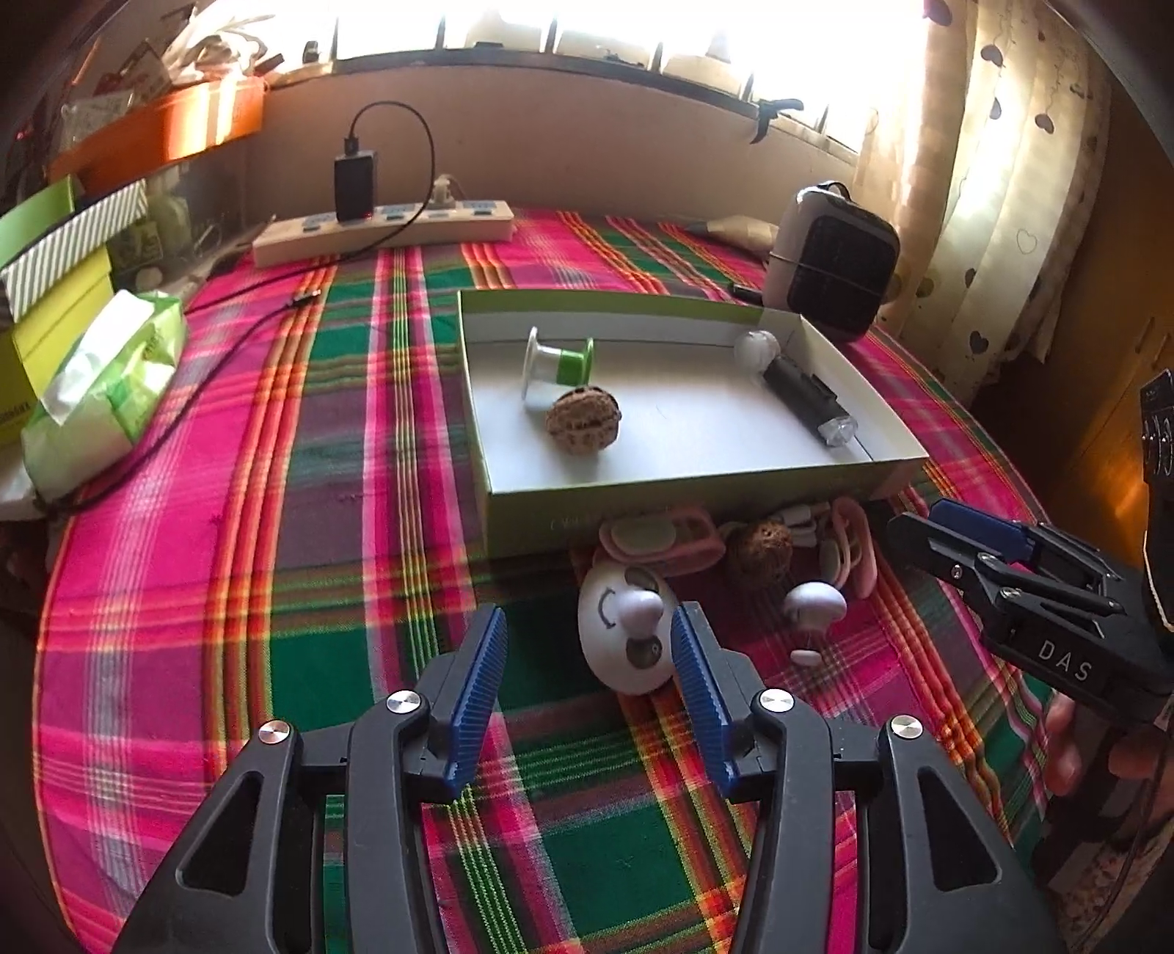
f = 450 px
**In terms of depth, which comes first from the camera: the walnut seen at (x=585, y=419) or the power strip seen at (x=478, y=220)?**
the walnut

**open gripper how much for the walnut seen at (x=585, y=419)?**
31 millimetres

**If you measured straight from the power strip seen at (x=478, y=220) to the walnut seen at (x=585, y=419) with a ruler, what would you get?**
294 millimetres

